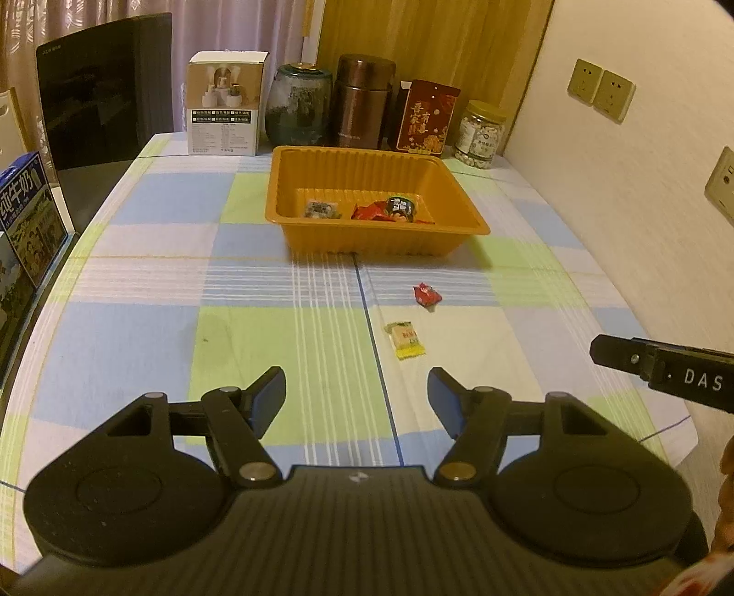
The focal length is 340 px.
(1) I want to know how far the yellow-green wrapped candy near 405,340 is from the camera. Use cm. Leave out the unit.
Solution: 34.4
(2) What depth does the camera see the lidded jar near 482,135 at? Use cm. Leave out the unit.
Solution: 64.9
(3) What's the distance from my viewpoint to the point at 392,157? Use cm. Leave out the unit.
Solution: 51.7
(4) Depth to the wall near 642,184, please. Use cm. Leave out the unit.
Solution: 41.1
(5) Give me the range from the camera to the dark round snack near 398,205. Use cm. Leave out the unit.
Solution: 49.0
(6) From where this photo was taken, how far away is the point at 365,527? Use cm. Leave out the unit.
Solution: 4.6
